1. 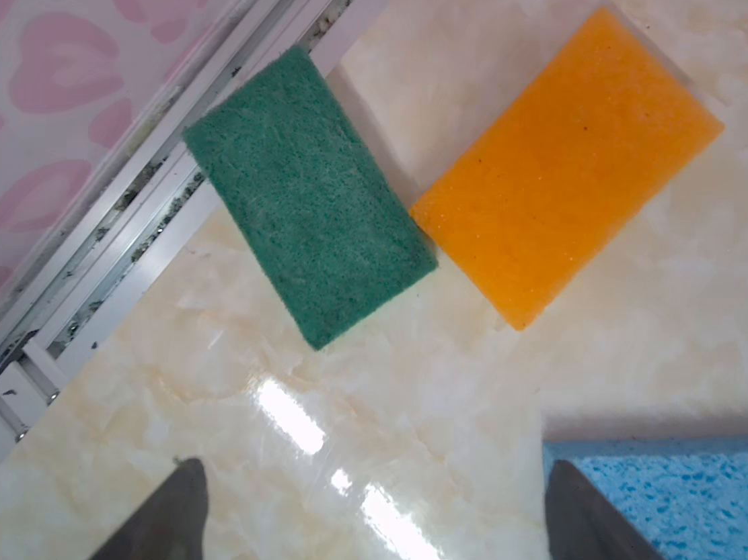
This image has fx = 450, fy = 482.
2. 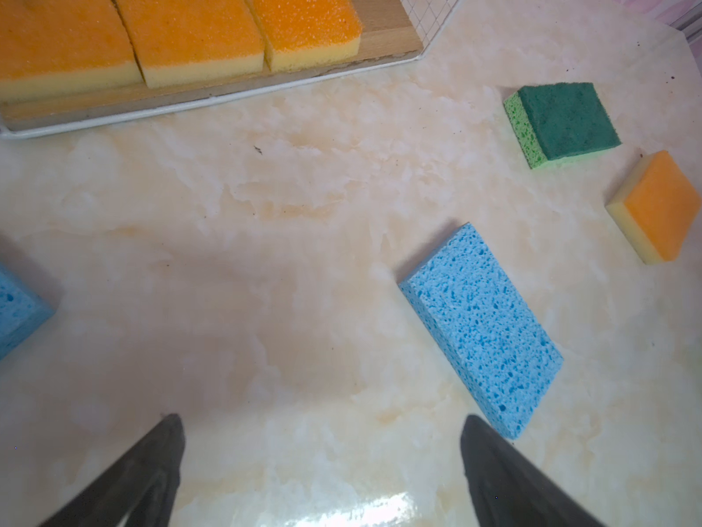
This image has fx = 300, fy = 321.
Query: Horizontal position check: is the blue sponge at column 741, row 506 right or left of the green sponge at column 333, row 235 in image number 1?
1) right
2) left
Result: 1) right
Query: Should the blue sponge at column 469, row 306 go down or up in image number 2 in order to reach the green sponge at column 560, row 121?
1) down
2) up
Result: 2) up
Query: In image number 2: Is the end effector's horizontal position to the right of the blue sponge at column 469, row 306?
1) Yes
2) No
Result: 2) No
